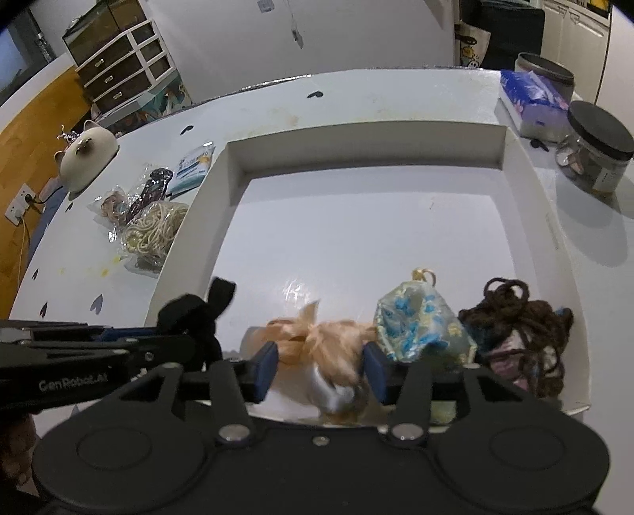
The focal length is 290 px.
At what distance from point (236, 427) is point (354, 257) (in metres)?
0.21

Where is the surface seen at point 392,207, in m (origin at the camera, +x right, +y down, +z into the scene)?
(0.067, -0.065, 0.274)

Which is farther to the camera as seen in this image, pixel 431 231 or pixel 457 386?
pixel 431 231

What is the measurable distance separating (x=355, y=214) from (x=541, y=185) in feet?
0.59

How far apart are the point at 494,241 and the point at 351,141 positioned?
7.15 inches

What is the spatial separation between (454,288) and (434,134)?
167 mm

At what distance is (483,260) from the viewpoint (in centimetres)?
22.6

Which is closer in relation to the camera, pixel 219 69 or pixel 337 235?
pixel 337 235

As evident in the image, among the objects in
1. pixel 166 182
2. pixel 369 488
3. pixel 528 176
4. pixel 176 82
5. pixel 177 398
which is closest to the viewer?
pixel 369 488

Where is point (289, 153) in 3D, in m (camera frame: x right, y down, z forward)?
(-0.040, -0.141, 0.322)

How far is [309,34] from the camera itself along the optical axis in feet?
2.76

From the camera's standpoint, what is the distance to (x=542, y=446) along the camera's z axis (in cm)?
4.1

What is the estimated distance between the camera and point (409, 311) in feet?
0.55

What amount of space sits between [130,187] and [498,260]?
562mm

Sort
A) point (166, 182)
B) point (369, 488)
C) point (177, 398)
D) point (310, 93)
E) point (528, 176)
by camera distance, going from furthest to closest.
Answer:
point (310, 93) > point (166, 182) > point (528, 176) > point (177, 398) > point (369, 488)

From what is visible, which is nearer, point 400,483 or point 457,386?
point 400,483

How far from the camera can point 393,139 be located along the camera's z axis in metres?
0.29

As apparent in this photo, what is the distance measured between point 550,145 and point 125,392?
18.42 inches

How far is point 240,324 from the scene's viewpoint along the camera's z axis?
24.7 centimetres

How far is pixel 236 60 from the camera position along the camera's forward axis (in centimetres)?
95.0

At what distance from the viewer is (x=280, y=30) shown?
2.733 ft

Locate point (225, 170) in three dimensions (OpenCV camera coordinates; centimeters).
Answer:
(-11.5, -12.3, 31.8)

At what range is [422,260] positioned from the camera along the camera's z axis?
239mm
